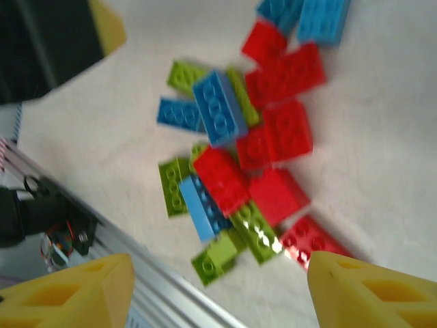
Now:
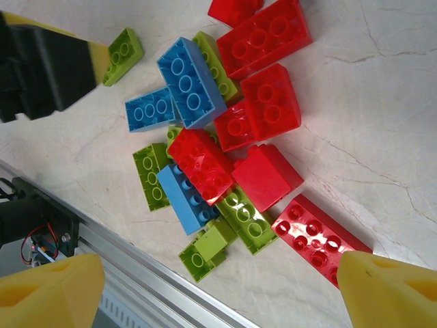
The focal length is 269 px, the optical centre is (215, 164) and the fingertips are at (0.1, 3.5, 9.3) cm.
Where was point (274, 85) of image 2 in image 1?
[291, 117]
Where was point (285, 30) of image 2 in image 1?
[304, 72]
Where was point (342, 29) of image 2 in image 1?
[352, 75]
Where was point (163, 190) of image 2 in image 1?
[183, 198]
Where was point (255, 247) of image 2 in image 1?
[261, 258]
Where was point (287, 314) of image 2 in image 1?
[286, 325]
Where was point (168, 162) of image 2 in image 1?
[190, 175]
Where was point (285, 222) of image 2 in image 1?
[291, 237]
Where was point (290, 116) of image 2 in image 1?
[303, 143]
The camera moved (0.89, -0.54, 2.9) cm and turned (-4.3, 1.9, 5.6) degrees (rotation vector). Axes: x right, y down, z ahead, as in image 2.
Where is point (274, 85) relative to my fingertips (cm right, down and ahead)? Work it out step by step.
Same point in image 1: (291, 117)
Lens distortion: small
Corrected for the turn = (291, 117) rotated by (4.3, -1.9, -5.6) degrees = (277, 90)
Disparity in y = 90 - 85 = 5 px, too small to triangulate
Estimated depth ~ 19.2 cm
Right of the camera = (x - centre x) * depth / focal length = (274 - 215) * 19.2 / 269 = 4.2 cm
Down from the camera = (y - centre y) * depth / focal length = (85 - 164) * 19.2 / 269 = -5.6 cm
From the fingertips = (right, down, depth) - fingertips = (4.2, -5.6, 19.2) - (0.1, 3.5, 9.3) = (4.1, -9.1, 9.9) cm
Between the fingers? no
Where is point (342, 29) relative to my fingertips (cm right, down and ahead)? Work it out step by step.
Same point in image 1: (352, 75)
Lens distortion: small
Corrected for the turn = (352, 75) rotated by (4.3, -1.9, -5.6) degrees = (334, 41)
Disparity in y = 41 - 29 = 12 px
Pixels from centre = 41 - 164 = -123 px
Depth = (focal length * move down - pixels from centre * move ahead) / disparity = (269 * (-0.54) - (-123) * 2.9) / 12 = (-145.26 - (-356.7)) / 12 = 211.44 / 12 = 17.6 cm
Right of the camera ~ 8.5 cm
Down from the camera ~ -8.9 cm
From the fingertips = (right, down, depth) - fingertips = (8.5, -8.9, 17.6) - (0.1, 3.5, 9.3) = (8.4, -12.4, 8.3) cm
Between the fingers? no
